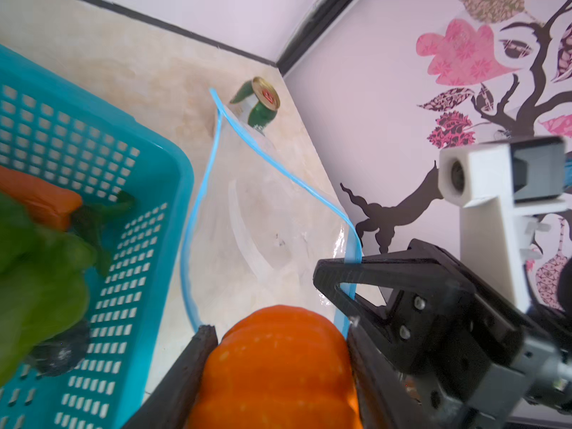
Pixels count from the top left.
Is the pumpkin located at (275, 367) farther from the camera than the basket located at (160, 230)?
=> no
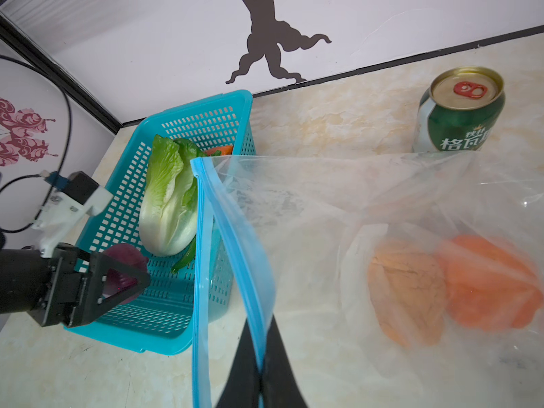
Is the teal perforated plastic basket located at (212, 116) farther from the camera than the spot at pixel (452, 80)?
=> yes
